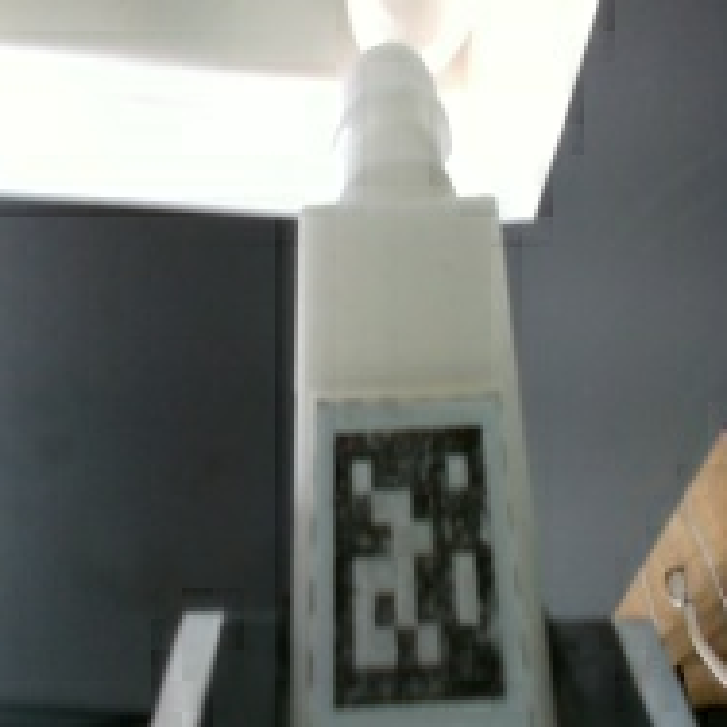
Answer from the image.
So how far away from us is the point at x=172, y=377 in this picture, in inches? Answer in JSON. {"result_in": 10.3}
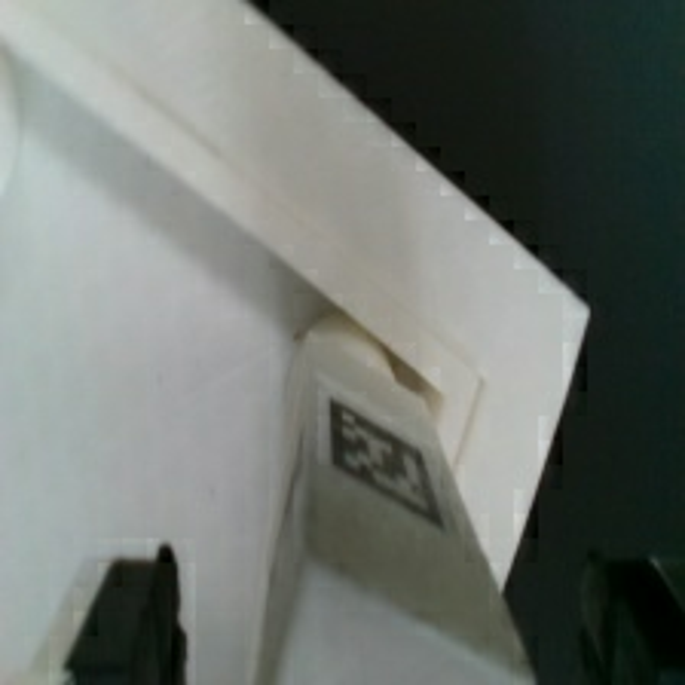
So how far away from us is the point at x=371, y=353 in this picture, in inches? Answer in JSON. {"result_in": 4.8}
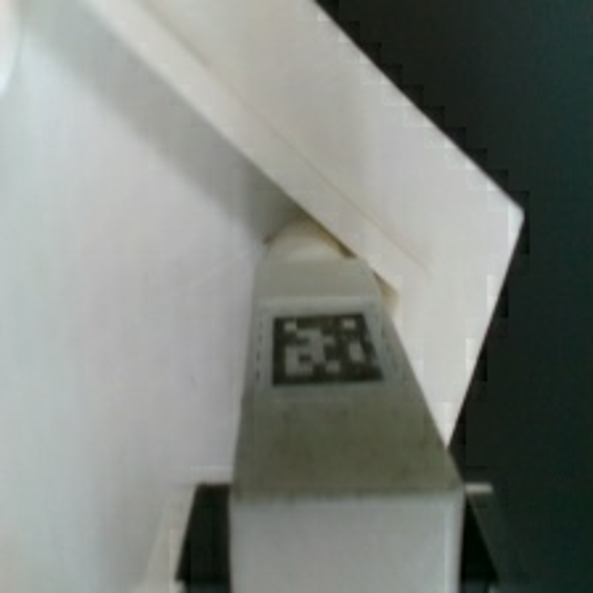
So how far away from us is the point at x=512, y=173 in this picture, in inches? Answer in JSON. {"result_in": 5.7}
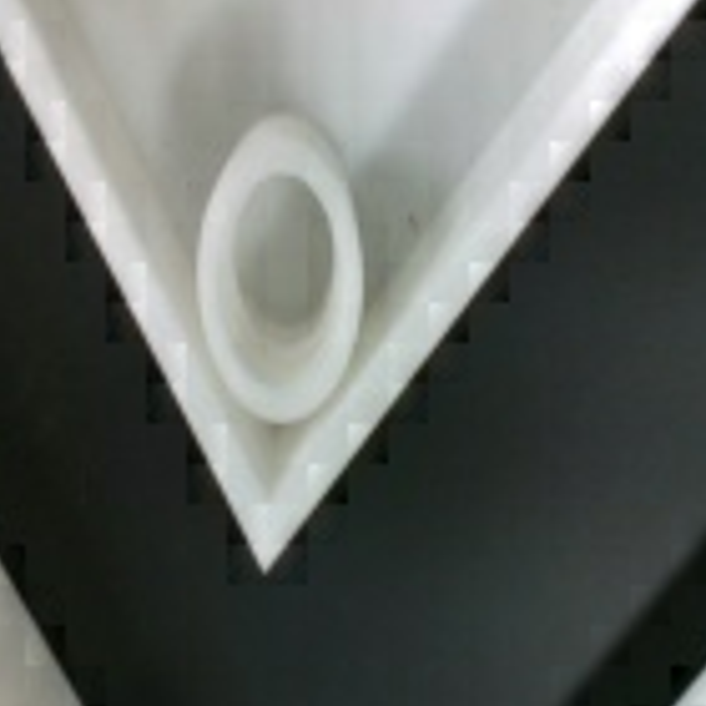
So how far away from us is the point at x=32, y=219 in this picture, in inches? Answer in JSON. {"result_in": 6.6}
